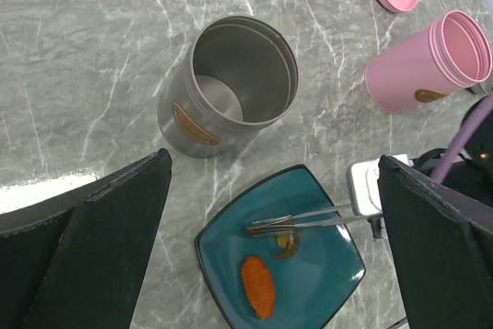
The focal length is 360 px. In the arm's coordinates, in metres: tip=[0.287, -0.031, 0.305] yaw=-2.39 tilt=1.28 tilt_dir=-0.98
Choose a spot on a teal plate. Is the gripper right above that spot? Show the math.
Teal plate: pixel (317, 281)
Where the gripper would land: (158, 217)
Offset right in the image ~ 0.197 m
Offset up in the image ~ -0.068 m
Image right, in the arm's axes = (cos(yaw), sin(yaw)) = (cos(-2.39), sin(-2.39)) = (-0.731, -0.683)
Image up, in the arm's axes = (-sin(yaw), cos(yaw)) = (0.683, -0.731)
Move = offset right * image right + offset up * image up = 0.197 * (-0.731, -0.683) + (-0.068) * (0.683, -0.731) = (-0.190, -0.085) m
New position = tip + move = (0.287, -0.031) + (-0.190, -0.085) = (0.097, -0.116) m
Distance to move = sqrt((-0.190)**2 + (-0.085)**2) = 0.208 m
Lined up (within 0.02 m)? 0.208 >= 0.02, so no
